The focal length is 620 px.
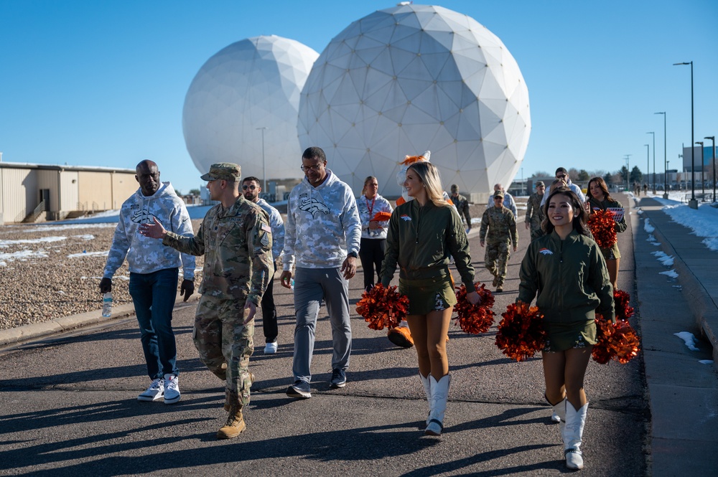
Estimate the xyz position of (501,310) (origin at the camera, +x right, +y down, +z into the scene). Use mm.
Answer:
(1816, 924, 7930)

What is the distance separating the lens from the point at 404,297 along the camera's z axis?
4.05 metres

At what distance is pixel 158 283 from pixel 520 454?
2.99 m

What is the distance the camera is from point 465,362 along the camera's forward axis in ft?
18.7

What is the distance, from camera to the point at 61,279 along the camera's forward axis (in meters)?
10.9

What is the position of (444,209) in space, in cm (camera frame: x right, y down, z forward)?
(57, -20, 414)

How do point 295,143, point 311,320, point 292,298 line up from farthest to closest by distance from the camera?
point 295,143
point 292,298
point 311,320

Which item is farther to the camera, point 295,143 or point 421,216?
point 295,143

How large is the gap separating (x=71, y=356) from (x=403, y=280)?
12.9ft

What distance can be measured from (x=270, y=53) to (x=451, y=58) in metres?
35.2

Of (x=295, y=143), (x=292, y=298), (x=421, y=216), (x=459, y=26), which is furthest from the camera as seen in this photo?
(x=295, y=143)

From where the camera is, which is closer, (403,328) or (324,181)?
(324,181)

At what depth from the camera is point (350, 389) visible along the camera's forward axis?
16.3 feet

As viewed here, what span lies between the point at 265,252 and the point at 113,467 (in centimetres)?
156

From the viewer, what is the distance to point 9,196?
121 feet

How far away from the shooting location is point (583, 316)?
3.57m

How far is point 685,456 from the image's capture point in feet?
11.4

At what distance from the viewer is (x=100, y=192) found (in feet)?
145

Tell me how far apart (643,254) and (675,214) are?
16.5 m

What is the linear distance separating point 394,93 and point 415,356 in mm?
28097

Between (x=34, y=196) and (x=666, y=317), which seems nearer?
(x=666, y=317)

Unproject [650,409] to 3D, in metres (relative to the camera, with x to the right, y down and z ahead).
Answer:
(1.99, 1.17, 4.26)

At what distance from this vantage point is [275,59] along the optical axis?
6359 centimetres
